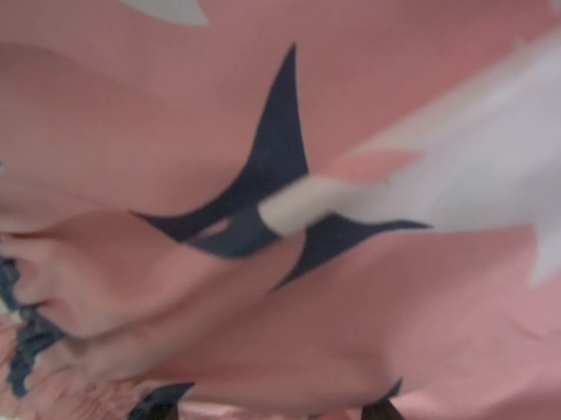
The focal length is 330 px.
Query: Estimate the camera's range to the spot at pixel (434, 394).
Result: About 3.7 inches.
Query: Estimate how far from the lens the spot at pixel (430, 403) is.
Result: About 3.8 inches.
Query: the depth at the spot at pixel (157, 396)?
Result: About 3.5 inches.
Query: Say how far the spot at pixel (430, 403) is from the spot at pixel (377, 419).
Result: About 1.0 inches.
